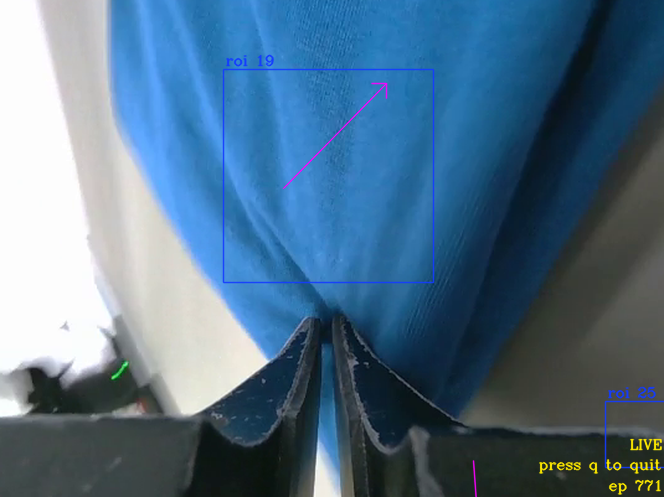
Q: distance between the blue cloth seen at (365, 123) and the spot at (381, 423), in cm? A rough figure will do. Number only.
6
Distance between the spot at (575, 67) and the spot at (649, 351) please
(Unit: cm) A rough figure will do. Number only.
5
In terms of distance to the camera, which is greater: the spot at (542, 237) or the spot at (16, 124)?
spot at (16, 124)
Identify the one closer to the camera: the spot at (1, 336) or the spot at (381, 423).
spot at (381, 423)
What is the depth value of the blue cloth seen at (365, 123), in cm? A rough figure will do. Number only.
11
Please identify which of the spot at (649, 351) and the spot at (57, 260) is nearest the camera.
spot at (649, 351)
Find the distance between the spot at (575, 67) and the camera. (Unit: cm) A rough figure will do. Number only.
8
